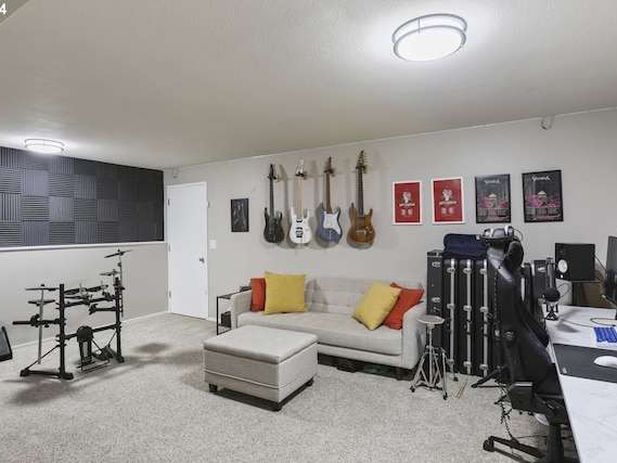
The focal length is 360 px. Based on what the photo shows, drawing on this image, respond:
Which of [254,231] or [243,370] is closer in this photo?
[243,370]

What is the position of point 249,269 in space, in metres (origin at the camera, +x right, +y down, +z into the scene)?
(-0.85, 0.55, 5.19)

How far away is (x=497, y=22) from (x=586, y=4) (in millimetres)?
356

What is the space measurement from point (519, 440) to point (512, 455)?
214 millimetres

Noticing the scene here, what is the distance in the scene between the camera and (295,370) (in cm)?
295

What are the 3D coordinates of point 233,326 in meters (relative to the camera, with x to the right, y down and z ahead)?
(-0.88, 1.12, 4.21)

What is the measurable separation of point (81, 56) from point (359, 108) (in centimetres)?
201

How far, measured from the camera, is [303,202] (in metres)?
4.72

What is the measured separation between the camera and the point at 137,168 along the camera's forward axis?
570 centimetres

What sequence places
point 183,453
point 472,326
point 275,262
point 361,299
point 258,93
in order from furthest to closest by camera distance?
point 275,262, point 361,299, point 472,326, point 258,93, point 183,453

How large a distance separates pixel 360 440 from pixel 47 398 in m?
2.61

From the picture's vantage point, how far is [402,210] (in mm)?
4054

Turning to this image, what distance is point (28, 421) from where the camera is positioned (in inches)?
104

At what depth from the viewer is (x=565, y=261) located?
9.72 feet

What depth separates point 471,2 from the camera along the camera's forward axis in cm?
162

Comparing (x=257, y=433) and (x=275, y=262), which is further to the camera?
(x=275, y=262)

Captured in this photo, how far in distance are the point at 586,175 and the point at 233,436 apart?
362cm

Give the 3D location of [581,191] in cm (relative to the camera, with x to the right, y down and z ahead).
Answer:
(244, -36, 327)

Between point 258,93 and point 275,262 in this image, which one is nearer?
point 258,93

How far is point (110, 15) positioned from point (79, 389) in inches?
120

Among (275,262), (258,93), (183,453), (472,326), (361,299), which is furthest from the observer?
(275,262)

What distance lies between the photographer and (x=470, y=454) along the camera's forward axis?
222 centimetres

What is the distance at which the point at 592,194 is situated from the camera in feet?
10.6
